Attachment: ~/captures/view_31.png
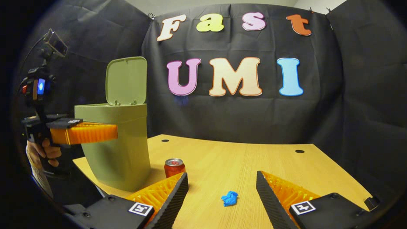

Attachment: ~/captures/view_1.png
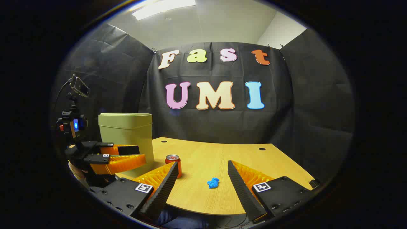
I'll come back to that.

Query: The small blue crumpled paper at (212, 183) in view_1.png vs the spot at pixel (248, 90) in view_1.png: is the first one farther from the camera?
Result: No.
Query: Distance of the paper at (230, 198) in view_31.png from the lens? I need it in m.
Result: 0.309 meters.
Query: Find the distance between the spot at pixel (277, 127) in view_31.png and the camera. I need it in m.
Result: Close to 0.843 meters.
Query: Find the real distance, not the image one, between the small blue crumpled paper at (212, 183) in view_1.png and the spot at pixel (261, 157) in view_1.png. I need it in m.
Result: Around 0.415 meters, point to point.
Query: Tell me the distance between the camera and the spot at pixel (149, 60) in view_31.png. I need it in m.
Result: Looks like 1.227 meters.
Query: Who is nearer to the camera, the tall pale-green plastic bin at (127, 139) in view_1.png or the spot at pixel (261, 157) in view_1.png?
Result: Pretty sure it's the tall pale-green plastic bin at (127, 139) in view_1.png.
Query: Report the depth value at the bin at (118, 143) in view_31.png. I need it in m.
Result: Its depth is about 0.301 meters.
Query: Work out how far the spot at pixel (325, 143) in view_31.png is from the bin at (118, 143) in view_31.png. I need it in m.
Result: It comes to 1.147 meters.
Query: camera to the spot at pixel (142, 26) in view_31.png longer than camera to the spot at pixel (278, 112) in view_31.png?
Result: Yes.
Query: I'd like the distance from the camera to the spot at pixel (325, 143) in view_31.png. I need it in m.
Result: Looks like 0.720 meters.
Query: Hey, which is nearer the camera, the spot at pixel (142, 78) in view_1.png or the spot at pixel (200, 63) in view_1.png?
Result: It's the spot at pixel (200, 63) in view_1.png.
